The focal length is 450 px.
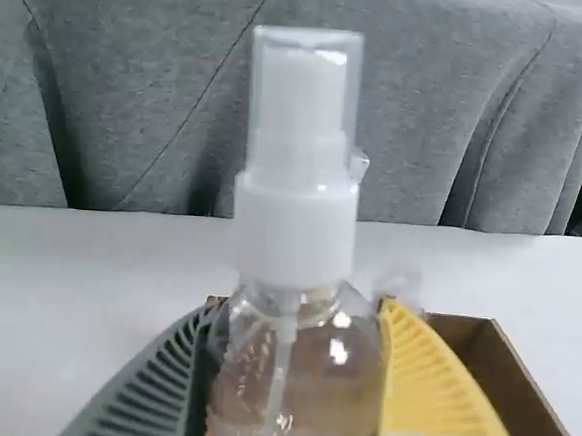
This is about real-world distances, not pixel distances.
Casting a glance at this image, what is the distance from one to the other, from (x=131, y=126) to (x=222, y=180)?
0.268 feet

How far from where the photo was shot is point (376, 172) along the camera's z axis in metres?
0.380

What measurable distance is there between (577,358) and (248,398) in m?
0.312

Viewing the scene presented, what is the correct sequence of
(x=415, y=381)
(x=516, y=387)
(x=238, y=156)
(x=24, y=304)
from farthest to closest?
1. (x=238, y=156)
2. (x=24, y=304)
3. (x=516, y=387)
4. (x=415, y=381)

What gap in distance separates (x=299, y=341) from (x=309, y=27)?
25.6 centimetres

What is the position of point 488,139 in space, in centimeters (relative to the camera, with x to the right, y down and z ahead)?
(16.8, -6.7, 38.6)

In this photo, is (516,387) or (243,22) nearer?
(516,387)

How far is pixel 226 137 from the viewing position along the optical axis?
0.347 m

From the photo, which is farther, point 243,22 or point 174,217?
point 174,217

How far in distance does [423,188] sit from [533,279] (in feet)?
0.397

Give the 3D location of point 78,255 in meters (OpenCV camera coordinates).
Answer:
(-0.154, 0.027, 0.322)

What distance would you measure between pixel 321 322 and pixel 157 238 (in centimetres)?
28.2

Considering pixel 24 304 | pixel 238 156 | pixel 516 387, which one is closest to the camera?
pixel 516 387

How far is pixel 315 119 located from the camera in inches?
3.13

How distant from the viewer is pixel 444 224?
1.462ft

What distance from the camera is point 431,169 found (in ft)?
1.265

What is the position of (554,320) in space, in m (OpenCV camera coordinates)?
(0.203, 0.079, 0.348)

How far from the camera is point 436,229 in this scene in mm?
432

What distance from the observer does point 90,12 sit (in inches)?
11.18

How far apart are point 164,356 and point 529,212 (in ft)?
1.385

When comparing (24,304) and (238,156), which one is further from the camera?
(238,156)

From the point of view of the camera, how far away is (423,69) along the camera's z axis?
32.9 cm

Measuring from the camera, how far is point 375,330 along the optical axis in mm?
104
